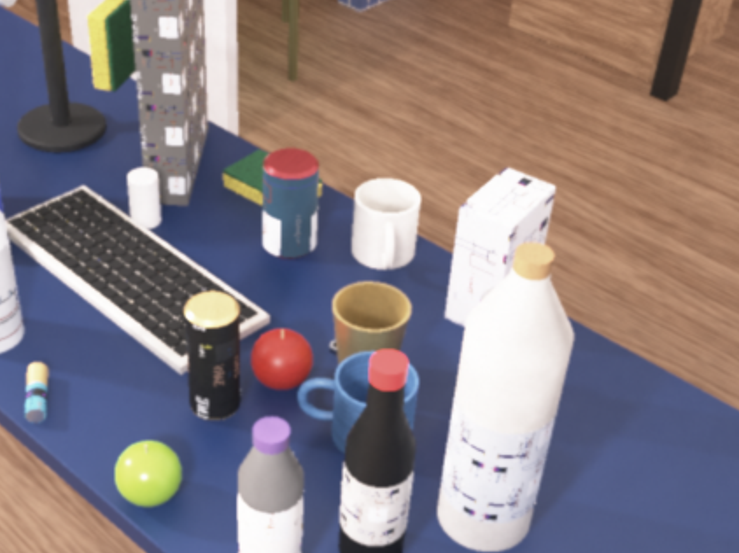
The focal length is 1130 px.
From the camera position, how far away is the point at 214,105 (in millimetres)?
2915

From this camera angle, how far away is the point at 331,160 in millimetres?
2913

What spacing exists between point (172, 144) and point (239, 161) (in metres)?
0.123

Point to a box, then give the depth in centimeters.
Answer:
[170, 56], 133.5 centimeters

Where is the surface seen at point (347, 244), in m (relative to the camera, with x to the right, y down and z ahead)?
(-0.028, -0.040, 1.418)

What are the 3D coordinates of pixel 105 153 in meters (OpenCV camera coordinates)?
(-0.364, -0.171, 1.553)

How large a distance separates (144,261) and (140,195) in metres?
0.095

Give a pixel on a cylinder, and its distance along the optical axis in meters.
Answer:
[144, 196], 1.387 meters

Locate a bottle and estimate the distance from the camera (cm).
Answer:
(379, 471), 93.4 cm

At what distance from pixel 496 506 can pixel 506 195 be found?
377mm

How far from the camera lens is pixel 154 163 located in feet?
4.673

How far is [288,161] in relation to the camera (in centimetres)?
133.3

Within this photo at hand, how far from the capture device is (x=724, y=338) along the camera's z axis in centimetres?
243.8

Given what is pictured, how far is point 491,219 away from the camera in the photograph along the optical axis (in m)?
1.204

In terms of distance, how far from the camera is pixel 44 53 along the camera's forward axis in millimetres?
1507

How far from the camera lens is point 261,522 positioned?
935mm
